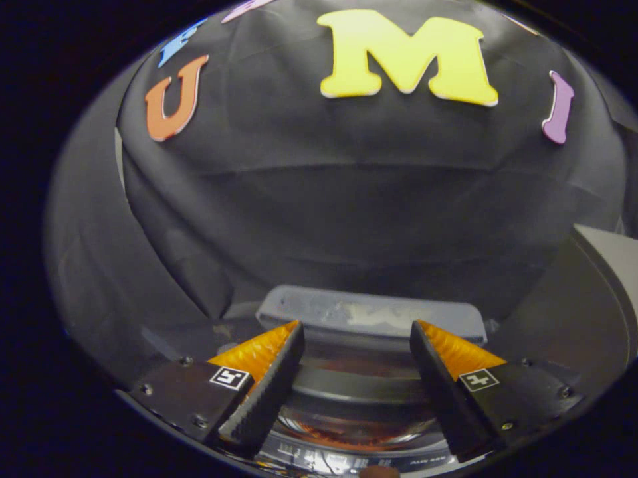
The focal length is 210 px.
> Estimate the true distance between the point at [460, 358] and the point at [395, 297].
Around 78.5 cm.
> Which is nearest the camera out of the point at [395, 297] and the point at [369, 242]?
The point at [369, 242].
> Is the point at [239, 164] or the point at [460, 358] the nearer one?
The point at [460, 358].
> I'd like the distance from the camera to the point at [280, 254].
Around 72.9 cm.
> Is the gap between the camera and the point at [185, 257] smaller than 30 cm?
No.
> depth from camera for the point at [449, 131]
Around 32.5 cm.
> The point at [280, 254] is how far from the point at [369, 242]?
Around 30.6 cm.
